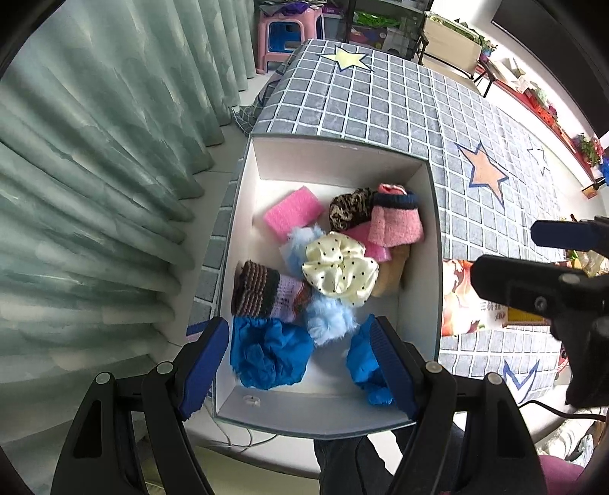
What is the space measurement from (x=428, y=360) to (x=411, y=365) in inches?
6.03

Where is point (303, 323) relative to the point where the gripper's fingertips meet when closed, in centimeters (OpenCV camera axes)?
(0.5, 3.1, 10.3)

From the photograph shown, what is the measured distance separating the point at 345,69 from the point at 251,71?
97.3 centimetres

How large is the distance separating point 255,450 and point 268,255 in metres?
0.877

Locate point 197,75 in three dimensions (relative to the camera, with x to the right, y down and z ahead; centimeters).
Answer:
(-34.5, -62.5, 55.9)

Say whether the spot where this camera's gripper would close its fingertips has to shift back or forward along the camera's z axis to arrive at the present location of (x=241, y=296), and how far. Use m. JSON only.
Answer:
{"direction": "forward", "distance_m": 0.083}

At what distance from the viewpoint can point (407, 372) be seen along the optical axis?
68 millimetres

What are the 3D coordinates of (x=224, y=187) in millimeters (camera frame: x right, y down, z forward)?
(-310, -300, 908)

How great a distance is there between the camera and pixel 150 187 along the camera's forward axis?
565 millimetres

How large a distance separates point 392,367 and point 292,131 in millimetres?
347

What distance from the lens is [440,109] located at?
1.173 feet

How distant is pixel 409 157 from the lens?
0.223 meters

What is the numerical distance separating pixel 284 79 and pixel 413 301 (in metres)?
0.448

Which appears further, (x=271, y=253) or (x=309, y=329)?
(x=271, y=253)

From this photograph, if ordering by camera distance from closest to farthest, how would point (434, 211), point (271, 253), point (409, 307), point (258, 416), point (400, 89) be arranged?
point (258, 416) < point (434, 211) < point (409, 307) < point (271, 253) < point (400, 89)

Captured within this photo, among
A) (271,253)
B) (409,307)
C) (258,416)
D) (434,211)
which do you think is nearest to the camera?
(258,416)

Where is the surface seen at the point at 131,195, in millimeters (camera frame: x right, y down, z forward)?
(-495, -188, 544)

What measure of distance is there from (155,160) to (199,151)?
241mm

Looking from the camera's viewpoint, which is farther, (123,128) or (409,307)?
(123,128)

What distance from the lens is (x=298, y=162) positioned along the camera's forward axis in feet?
0.862

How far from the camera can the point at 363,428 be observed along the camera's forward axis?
0.165 meters

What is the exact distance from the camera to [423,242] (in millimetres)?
230

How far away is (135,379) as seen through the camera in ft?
0.222

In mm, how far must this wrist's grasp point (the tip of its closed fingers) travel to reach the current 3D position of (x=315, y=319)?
97

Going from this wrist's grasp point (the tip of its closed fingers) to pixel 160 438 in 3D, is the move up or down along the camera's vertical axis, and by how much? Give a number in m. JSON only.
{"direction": "down", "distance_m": 0.017}

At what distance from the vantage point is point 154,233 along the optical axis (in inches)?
24.59

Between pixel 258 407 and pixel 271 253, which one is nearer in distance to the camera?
pixel 258 407
